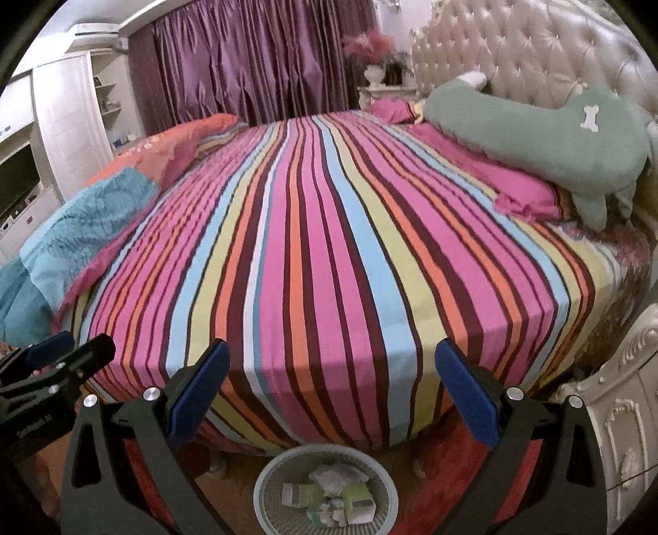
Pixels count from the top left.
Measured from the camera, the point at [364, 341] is 256 mm away.
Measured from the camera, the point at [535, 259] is 288 mm away.
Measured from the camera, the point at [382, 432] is 336 mm away.
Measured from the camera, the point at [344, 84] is 2316 mm away.
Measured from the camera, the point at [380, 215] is 412 mm away.
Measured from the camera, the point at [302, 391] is 251 mm away.
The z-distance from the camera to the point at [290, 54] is 2018 mm.
